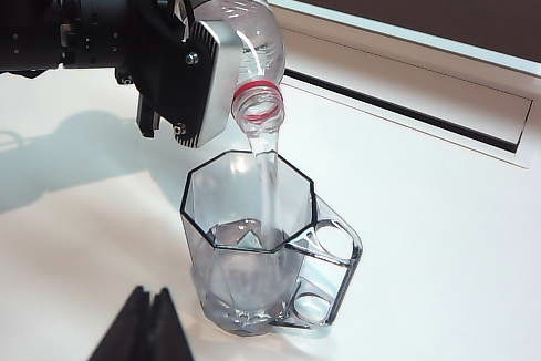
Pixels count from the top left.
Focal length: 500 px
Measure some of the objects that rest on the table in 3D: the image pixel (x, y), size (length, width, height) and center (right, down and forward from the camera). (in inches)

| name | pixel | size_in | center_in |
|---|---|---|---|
| clear plastic cup | [294, 266] | [5.3, 3.4, 4.1] | [0.4, 1.7, 13.5] |

